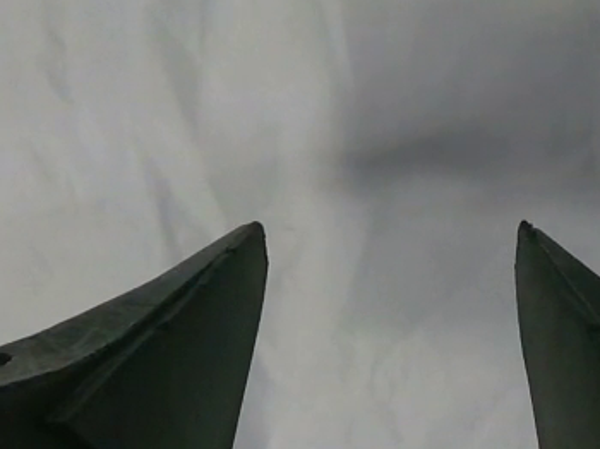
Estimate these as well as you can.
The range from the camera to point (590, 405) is 8 centimetres.
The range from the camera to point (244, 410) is 23 centimetres.
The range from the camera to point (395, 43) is 16 centimetres.
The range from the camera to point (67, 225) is 20 centimetres.
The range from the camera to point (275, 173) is 18 centimetres.
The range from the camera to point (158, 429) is 10 centimetres.
